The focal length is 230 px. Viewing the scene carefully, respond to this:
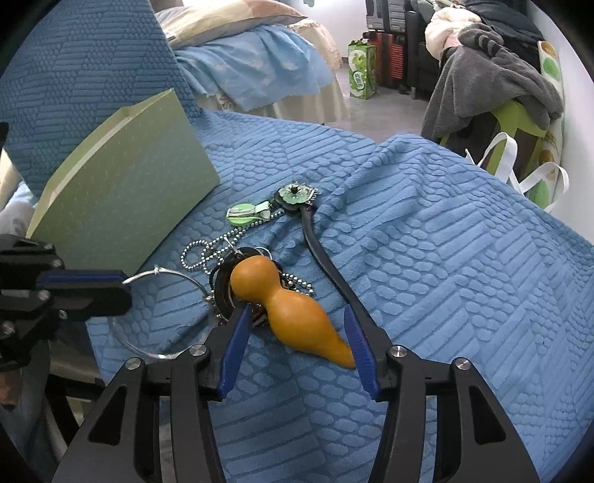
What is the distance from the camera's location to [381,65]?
1.032 metres

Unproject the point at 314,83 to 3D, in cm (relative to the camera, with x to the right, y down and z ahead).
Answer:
(5.5, -45.7, 51.3)

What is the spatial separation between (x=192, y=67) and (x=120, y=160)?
14.06 inches

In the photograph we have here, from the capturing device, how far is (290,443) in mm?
97

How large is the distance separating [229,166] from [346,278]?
17.9 cm

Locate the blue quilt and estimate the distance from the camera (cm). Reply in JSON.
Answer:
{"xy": [446, 261], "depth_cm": 13.9}

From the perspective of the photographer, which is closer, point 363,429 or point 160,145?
point 363,429

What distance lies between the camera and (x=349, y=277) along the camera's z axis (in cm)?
14.4

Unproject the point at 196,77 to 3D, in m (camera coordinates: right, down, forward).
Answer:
(-0.199, -0.345, 0.334)

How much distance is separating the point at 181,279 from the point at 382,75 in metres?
1.644

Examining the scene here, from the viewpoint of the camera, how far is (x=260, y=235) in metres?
0.174

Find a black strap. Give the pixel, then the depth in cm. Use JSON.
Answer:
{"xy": [326, 261], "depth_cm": 14.6}

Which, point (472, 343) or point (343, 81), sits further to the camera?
point (343, 81)

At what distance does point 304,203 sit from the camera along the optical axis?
0.167 m

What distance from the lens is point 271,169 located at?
0.716 ft

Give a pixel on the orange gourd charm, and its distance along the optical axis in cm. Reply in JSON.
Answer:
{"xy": [286, 307], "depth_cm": 10.9}

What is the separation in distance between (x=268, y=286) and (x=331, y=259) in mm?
56

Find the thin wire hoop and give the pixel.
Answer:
(163, 276)

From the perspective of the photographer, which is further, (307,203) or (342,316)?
(307,203)

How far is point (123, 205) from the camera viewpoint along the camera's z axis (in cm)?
14.3

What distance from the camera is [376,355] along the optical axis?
2.92 inches
